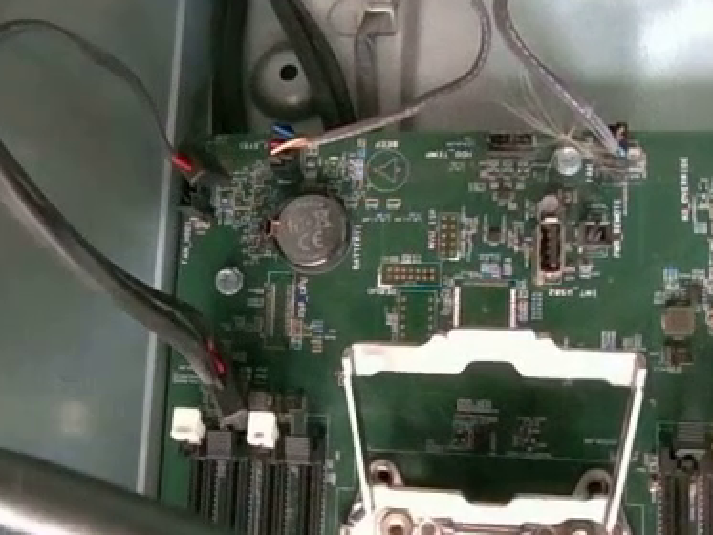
Relative to the camera, the spot at pixel <54, 184> sits at a depth of 16.4 centimetres.
Measured from the camera, the spot at pixel <320, 396> is 20.8 centimetres away.
The camera sees the spot at pixel <46, 186> at a depth of 16.2 centimetres.
The distance from the spot at pixel <77, 291> to the spot at pixel <172, 453> is 6.1 centimetres.
The depth of the spot at pixel <172, 453> minus the depth of the spot at pixel <599, 503> comes out to 3.4 centimetres.
From the viewpoint, the spot at pixel <333, 488> is farther than the spot at pixel <77, 291> by approximately 2.9 centimetres.
